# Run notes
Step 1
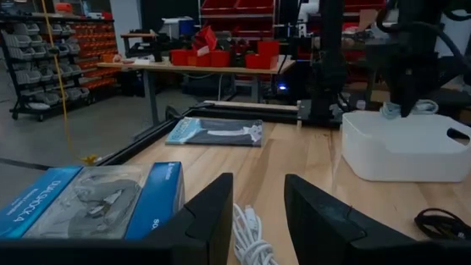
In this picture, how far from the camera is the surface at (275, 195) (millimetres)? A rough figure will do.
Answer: 429 millimeters
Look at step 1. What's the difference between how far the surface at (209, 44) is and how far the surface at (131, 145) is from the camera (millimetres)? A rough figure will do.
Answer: 1905 millimeters
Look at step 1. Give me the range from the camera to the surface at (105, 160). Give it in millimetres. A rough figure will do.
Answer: 520 millimeters
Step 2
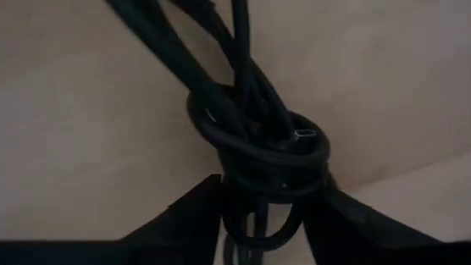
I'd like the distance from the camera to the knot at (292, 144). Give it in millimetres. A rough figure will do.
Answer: 89 millimeters
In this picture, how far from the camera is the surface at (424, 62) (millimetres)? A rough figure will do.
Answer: 112 millimeters
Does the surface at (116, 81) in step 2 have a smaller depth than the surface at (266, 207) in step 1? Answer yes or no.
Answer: Yes
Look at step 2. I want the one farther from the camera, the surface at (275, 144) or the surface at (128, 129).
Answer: The surface at (128, 129)
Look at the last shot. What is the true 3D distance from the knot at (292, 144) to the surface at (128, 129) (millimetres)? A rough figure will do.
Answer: 65 millimeters
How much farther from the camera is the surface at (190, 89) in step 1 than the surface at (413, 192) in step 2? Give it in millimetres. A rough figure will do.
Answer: 3403 millimeters
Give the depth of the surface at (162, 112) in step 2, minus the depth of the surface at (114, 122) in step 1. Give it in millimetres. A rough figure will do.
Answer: -3792 millimeters
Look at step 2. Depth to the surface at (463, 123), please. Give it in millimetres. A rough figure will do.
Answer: 123 millimeters
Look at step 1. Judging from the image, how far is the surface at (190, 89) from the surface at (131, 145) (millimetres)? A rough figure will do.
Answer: 3016 millimeters
